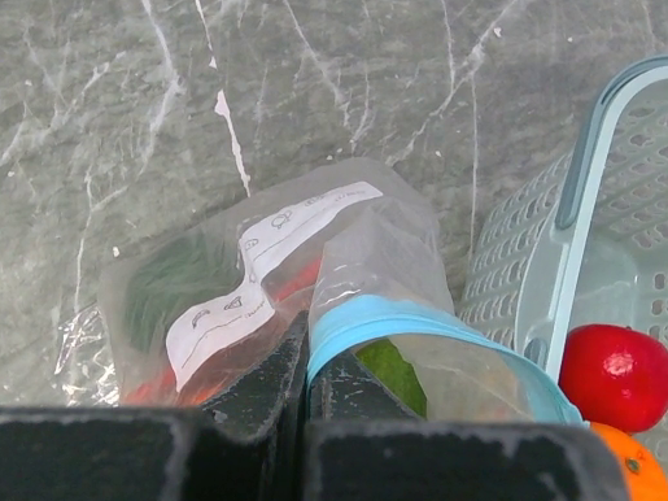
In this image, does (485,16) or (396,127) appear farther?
(485,16)

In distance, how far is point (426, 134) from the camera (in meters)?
0.428

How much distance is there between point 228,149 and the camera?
389 mm

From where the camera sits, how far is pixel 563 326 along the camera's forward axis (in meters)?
0.228

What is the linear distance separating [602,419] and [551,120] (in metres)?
0.263

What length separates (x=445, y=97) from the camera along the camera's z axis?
0.440 m

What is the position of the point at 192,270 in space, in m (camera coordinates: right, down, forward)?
(-0.100, 0.014, 0.359)

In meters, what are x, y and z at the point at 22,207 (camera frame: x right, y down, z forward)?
(-0.214, -0.030, 0.350)

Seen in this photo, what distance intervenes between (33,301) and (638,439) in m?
0.445

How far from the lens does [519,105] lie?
17.91 inches

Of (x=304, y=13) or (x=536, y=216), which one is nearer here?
(x=536, y=216)

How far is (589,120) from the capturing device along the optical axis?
0.260 metres

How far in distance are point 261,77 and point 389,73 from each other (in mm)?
109

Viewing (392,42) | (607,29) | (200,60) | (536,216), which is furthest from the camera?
(607,29)

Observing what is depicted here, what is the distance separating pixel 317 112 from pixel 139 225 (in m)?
0.163

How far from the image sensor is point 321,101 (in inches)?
16.30

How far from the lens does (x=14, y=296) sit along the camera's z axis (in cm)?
33.6

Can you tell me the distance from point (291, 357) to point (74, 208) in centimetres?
30.4

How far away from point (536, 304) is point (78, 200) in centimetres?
30.7

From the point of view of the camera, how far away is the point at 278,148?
39.8cm

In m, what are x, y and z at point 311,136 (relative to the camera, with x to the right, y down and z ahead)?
(-0.017, -0.090, 0.406)

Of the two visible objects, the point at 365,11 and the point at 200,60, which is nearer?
the point at 200,60

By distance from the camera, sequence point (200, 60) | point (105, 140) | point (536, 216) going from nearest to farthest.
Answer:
1. point (536, 216)
2. point (105, 140)
3. point (200, 60)
